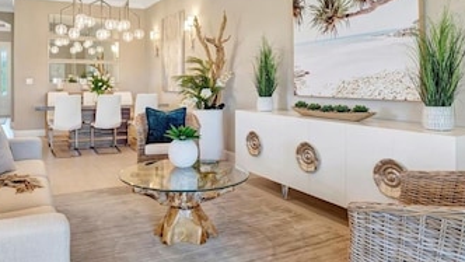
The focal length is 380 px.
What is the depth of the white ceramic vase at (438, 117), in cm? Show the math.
Opposite edges: (422, 118), (454, 118)
Actual span ≈ 21.1 cm
Apparent span = 454 - 422 = 32 px
Distance = focal length * actual span / apparent span = 380 * 21.1 / 32 = 250.6 cm
